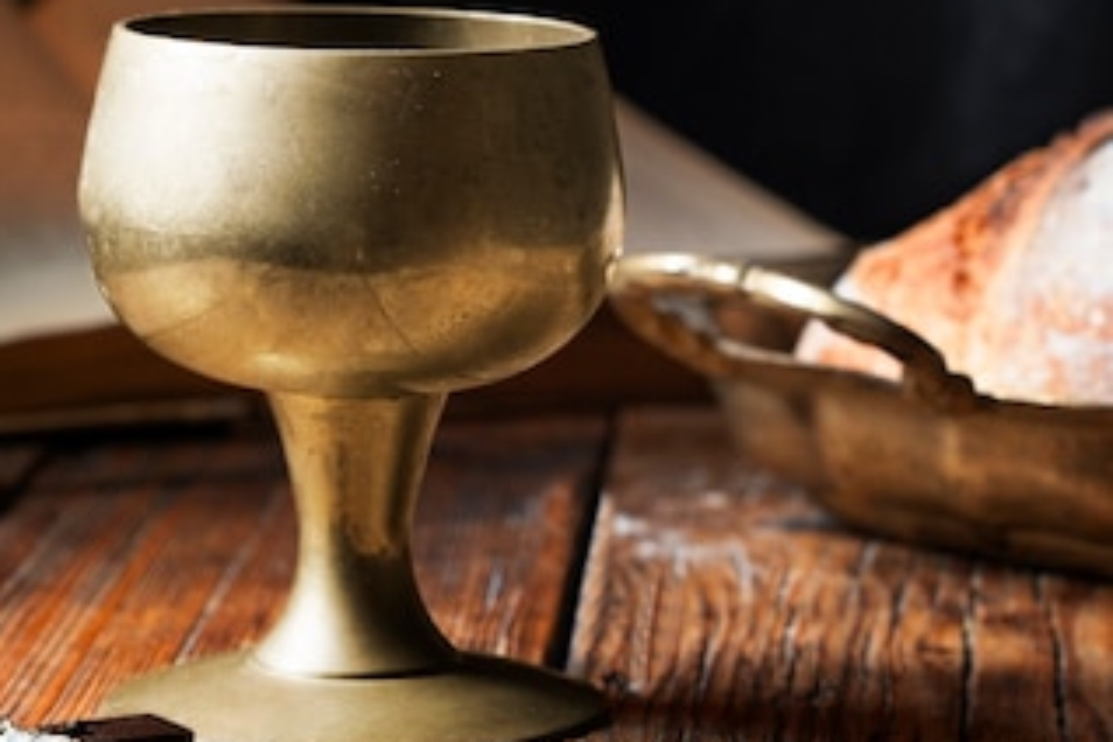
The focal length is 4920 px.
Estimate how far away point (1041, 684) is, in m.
0.866
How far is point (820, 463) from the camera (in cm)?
96.8
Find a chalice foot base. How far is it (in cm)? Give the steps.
Pixel: (365, 708)
Endpoints: (106, 705), (603, 712)
Span in pixels = √((603 - 106)² + (712 - 705)²) = 497 px
Physical span ≈ 8.3 cm
Distance from the camera = focal length · physical span / span in pixels = 4920 · 8.3 / 497 = 82.2 cm
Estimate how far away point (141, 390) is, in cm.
108.6
